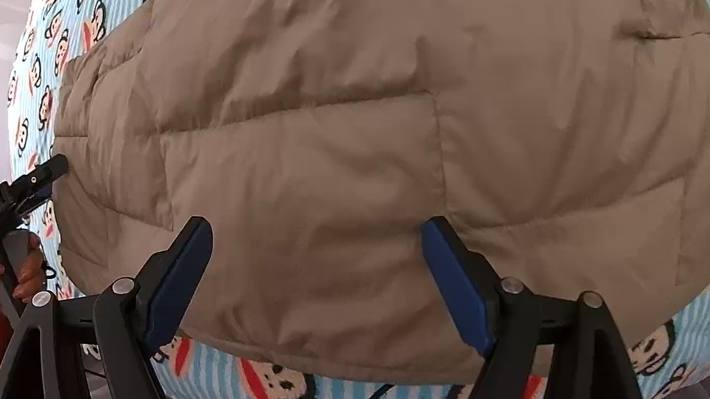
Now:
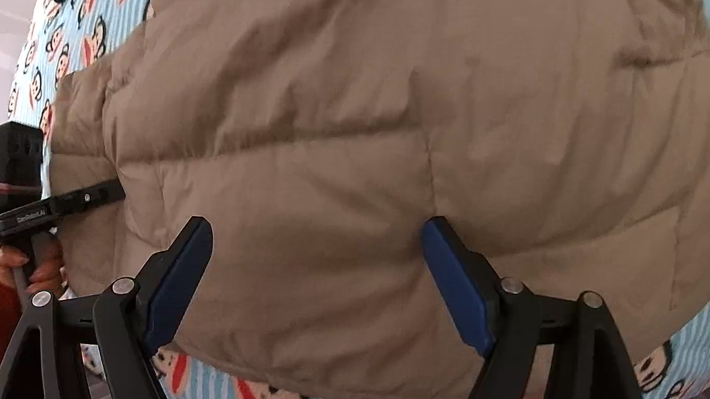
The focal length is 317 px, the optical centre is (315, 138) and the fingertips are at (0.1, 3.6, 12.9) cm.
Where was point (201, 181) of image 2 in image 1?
[206, 152]
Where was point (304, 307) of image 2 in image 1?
[310, 279]
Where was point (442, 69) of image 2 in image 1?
[448, 36]
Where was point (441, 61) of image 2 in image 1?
[446, 29]
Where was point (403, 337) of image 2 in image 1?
[410, 310]
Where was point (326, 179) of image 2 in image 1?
[333, 144]
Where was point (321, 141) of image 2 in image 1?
[328, 106]
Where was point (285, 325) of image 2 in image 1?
[291, 298]
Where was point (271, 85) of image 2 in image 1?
[279, 53]
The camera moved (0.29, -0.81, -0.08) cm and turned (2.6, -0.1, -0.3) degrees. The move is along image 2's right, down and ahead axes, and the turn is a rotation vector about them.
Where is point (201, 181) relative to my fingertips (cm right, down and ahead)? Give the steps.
Same point in image 1: (206, 152)
Lens distortion: too large to triangulate
Estimated depth ≈ 15.6 cm
Right of the camera ≈ -5.9 cm
Down from the camera ≈ 2.3 cm
From the fingertips = (right, down, depth) - fingertips = (-5.9, 2.3, 15.6) - (0.1, 3.6, 12.9) = (-6.0, -1.3, 2.7) cm
Would closing now pinch that exact spot? no
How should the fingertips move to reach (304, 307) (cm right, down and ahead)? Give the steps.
Same point in image 1: (310, 279)
Lens distortion: too large to triangulate
Estimated depth ≈ 12.6 cm
Right of the camera ≈ -0.5 cm
Down from the camera ≈ 7.5 cm
From the fingertips = (right, down, depth) - fingertips = (-0.5, 7.5, 12.6) - (0.1, 3.6, 12.9) = (-0.6, 3.9, -0.3) cm
Would closing now pinch that exact spot? no
